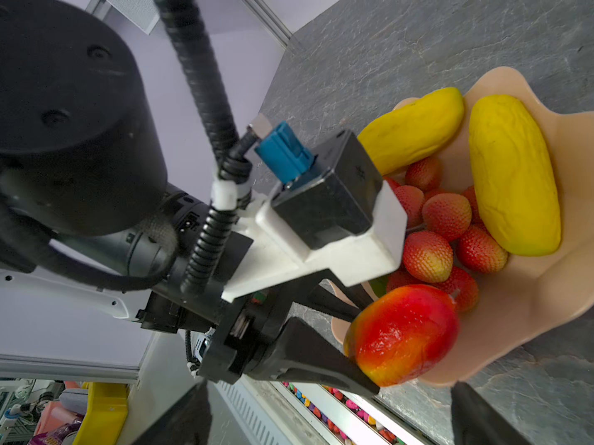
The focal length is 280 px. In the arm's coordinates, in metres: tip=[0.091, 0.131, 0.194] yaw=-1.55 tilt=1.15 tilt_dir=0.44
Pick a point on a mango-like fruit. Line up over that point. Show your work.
Mango-like fruit: at (401, 335)
Going straight down, the gripper lands at: (488, 403)
Error right in the picture ≈ -0.002 m
Error up in the picture ≈ 0.029 m
Picture right, in the arm's axes = (cos(yaw), sin(yaw)) = (cos(-1.55), sin(-1.55)) = (0.021, -1.000)
Picture up, in the arm's axes = (-sin(yaw), cos(yaw)) = (1.000, 0.021)
Move = error right × picture right + error up × picture up = -0.002 × (0.021, -1.000) + 0.029 × (1.000, 0.021) = (0.029, 0.003) m
Goal = tip + move = (0.091, 0.131) + (0.029, 0.003) = (0.120, 0.134) m
Length of the move = √(0.029² + 0.003²) = 0.029 m
Lined up to begin with (within 0.02 m)? 0.029 ≥ 0.02, so no
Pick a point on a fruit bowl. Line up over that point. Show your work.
Fruit bowl: at (542, 291)
Going straight down, the gripper lands at: (488, 403)
Error right in the picture ≈ 0.060 m
Error up in the picture ≈ 0.059 m
Picture right, in the arm's axes = (cos(yaw), sin(yaw)) = (cos(-1.55), sin(-1.55)) = (0.021, -1.000)
Picture up, in the arm's axes = (-sin(yaw), cos(yaw)) = (1.000, 0.021)
Move = error right × picture right + error up × picture up = 0.060 × (0.021, -1.000) + 0.059 × (1.000, 0.021) = (0.060, -0.059) m
Goal = tip + move = (0.091, 0.131) + (0.060, -0.059) = (0.151, 0.072) m
Length of the move = √(0.060² + (-0.059)²) = 0.084 m
Lined up to begin with (within 0.02 m)? 0.084 ≥ 0.02, so no
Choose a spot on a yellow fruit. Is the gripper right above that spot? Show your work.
Yellow fruit: at (509, 156)
Going straight down, the gripper lands at: (488, 403)
Error right in the picture ≈ 0.072 m
Error up in the picture ≈ 0.138 m
Picture right, in the arm's axes = (cos(yaw), sin(yaw)) = (cos(-1.55), sin(-1.55)) = (0.021, -1.000)
Picture up, in the arm's axes = (-sin(yaw), cos(yaw)) = (1.000, 0.021)
Move = error right × picture right + error up × picture up = 0.072 × (0.021, -1.000) + 0.138 × (1.000, 0.021) = (0.140, -0.069) m
Goal = tip + move = (0.091, 0.131) + (0.140, -0.069) = (0.231, 0.062) m
Length of the move = √(0.140² + (-0.069)²) = 0.156 m
Lined up (within 0.02 m)? 0.156 ≥ 0.02, so no
